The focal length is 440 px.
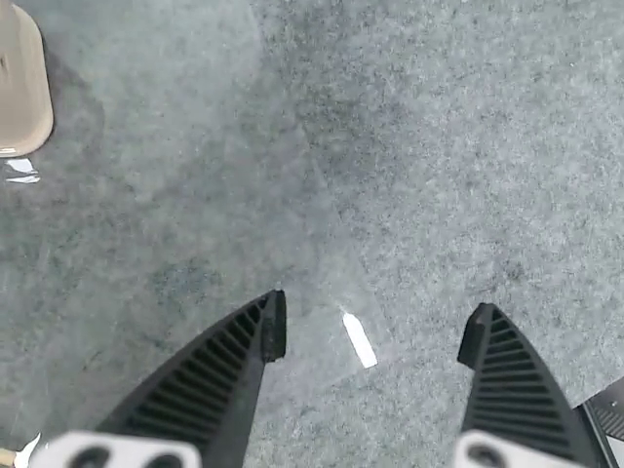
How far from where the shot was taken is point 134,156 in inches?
8.80

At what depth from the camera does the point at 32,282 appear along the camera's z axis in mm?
209

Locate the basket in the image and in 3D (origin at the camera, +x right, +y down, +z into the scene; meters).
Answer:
[19, 88], at (-0.138, -0.067, 0.200)

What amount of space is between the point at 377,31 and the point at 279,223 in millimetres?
130

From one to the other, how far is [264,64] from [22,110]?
11.9 cm

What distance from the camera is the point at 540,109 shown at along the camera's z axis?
11.56 inches

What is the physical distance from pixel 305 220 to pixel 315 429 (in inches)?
4.53

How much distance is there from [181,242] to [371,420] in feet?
0.479

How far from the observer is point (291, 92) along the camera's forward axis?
0.247 m

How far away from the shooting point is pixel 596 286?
300 mm

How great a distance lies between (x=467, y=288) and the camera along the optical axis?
27.3 cm

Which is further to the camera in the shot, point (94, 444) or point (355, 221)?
point (355, 221)

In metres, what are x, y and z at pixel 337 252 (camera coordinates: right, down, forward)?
(0.009, 0.010, 0.251)

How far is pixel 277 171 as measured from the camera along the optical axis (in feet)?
0.798

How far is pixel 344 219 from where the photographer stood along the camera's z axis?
0.830ft

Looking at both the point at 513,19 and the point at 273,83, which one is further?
the point at 513,19

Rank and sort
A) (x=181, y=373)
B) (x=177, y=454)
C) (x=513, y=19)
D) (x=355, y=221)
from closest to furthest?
(x=177, y=454) < (x=181, y=373) < (x=355, y=221) < (x=513, y=19)

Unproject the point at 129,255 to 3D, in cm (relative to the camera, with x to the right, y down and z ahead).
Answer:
(-9.7, 1.1, 22.1)
